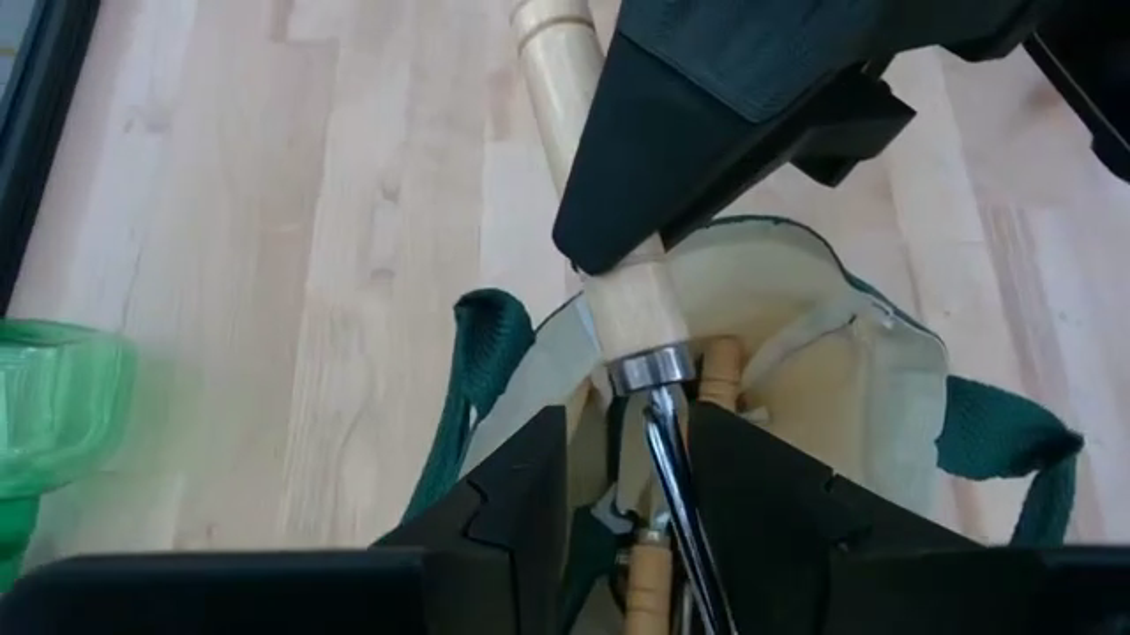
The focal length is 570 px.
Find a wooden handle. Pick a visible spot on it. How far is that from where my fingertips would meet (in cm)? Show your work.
Where the fingertips would meet: pixel (622, 423), depth ≈ 11.0 cm
Wooden handle: pixel (648, 574), depth ≈ 21.9 cm
Ahead = object depth - fingertip depth = 21.9 - 11.0 = 10.9 cm
Right of the fingertips ≈ 2.0 cm
Down from the fingertips ≈ 7.8 cm
Total distance = √(ahead² + right² + down²) = √(10.9² + 2.0² + 7.8²) = 13.6 cm
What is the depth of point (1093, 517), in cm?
27.1
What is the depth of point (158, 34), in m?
0.356
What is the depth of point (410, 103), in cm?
34.2
